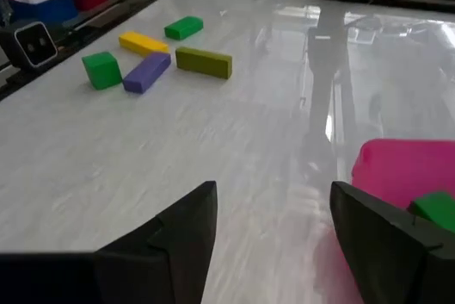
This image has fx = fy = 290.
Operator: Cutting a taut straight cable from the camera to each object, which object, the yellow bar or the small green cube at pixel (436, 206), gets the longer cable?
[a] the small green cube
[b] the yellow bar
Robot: [b] the yellow bar
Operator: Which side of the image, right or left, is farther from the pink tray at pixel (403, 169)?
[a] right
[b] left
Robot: [b] left
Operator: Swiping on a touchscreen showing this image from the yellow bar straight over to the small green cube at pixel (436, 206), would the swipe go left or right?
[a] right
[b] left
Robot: [a] right
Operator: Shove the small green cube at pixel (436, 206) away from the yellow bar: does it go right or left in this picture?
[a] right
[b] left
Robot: [a] right
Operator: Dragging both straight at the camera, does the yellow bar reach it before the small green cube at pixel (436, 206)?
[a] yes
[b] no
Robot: [b] no
